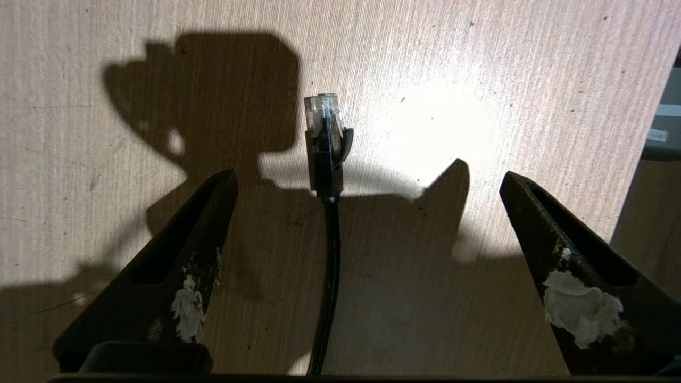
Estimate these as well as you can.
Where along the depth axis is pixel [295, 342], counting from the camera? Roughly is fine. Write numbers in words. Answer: seven inches
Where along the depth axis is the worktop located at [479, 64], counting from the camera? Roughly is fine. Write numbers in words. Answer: six inches
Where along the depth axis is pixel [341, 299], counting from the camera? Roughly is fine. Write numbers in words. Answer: seven inches
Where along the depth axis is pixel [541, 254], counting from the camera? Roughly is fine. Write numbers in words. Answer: four inches
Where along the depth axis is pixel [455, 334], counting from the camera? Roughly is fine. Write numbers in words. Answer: seven inches
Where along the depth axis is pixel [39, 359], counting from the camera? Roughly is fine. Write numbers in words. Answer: seven inches
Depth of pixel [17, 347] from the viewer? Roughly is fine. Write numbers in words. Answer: seven inches
